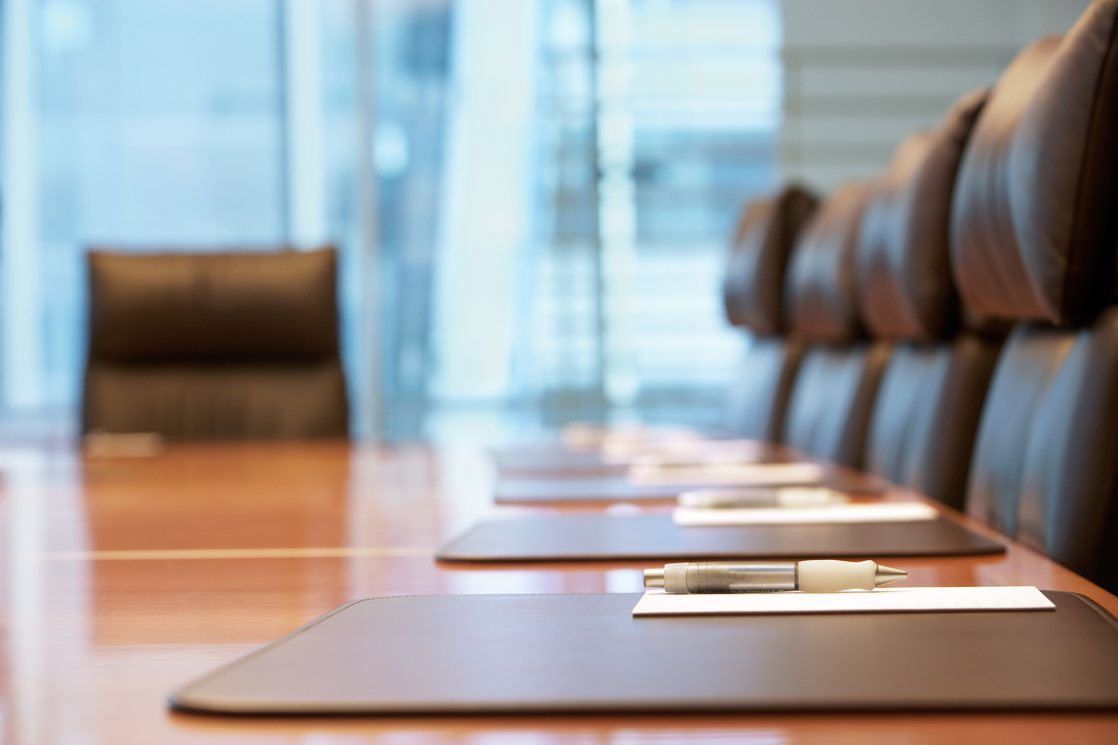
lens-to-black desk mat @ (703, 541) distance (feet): 4.0
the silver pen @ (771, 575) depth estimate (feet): 3.2
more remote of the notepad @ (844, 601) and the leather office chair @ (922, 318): leather office chair
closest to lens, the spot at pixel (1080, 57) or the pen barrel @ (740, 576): pen barrel @ (740, 576)
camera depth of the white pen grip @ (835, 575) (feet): 3.2
